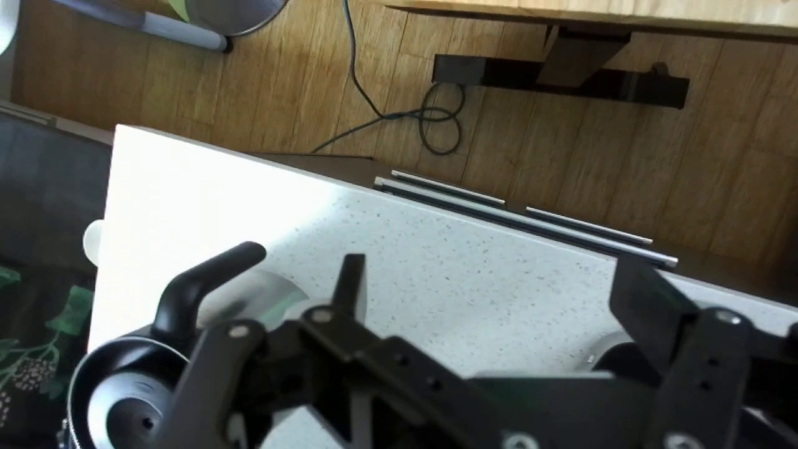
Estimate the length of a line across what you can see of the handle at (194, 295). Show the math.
Actual size: about 9.7 cm
Endpoints: (160, 337), (237, 245)
Apparent size = sqrt((237 - 160)^2 + (337 - 245)^2) = 120 px
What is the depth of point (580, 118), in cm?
124.9
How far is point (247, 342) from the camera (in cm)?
10.3
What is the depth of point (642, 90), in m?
1.139
